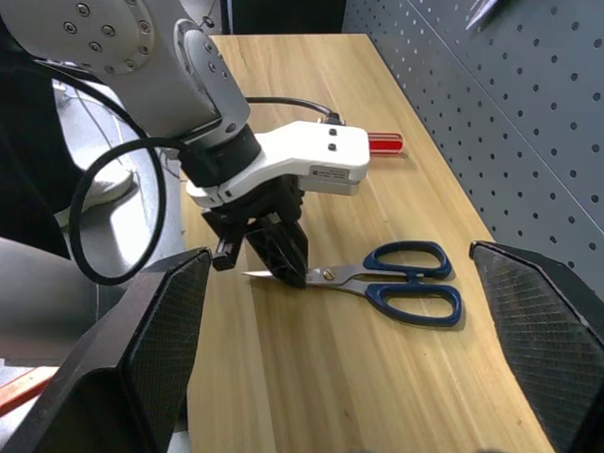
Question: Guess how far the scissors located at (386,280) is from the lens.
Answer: 33.5 centimeters.

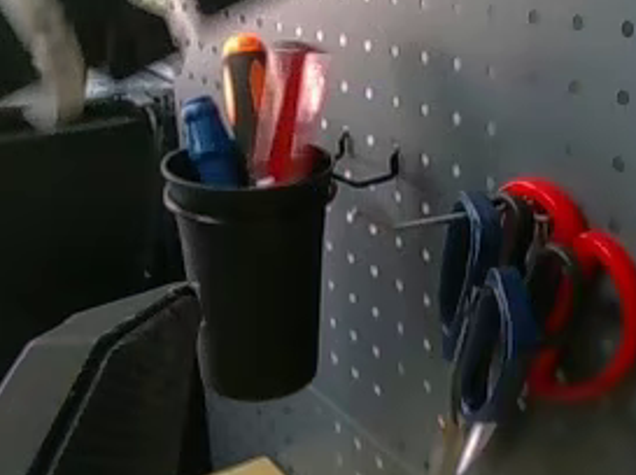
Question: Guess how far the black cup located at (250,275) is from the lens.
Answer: 43.5 centimeters.

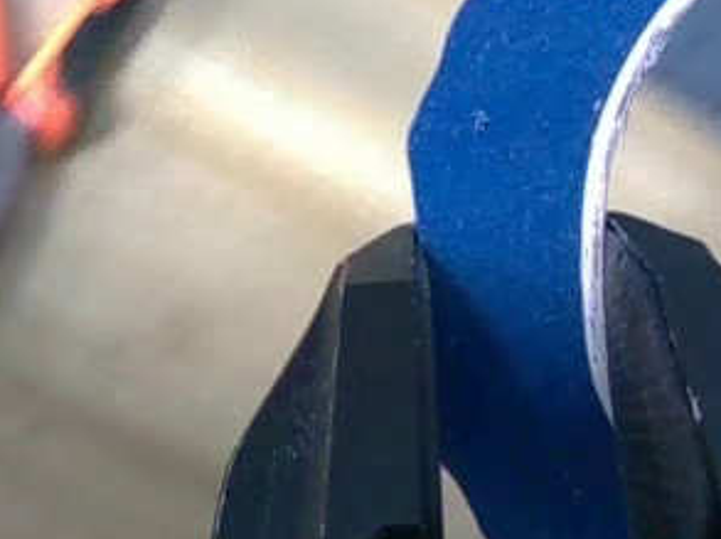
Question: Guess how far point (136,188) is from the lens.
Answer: 26.3 centimeters.

